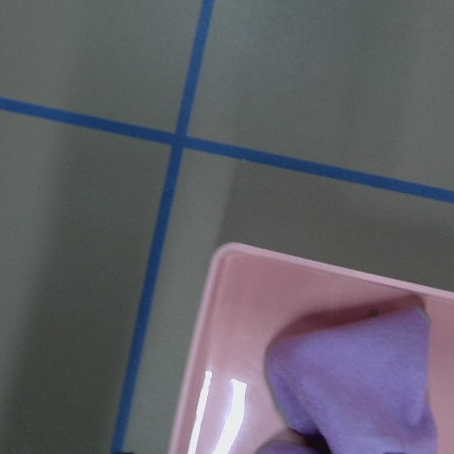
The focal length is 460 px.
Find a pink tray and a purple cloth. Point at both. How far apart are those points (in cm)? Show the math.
Pink tray: at (265, 295), depth ≈ 37.9 cm
Purple cloth: at (349, 384), depth ≈ 33.7 cm
Gap across the image ≈ 8.2 cm
Depth gap = 37.9 - 33.7 = 4.2 cm
Total distance = sqrt(gap across the image^2 + depth gap^2) = sqrt(8.2^2 + 4.2^2) = 9.2 cm
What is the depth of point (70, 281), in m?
0.387
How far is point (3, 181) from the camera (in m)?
0.389
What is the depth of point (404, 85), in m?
0.388
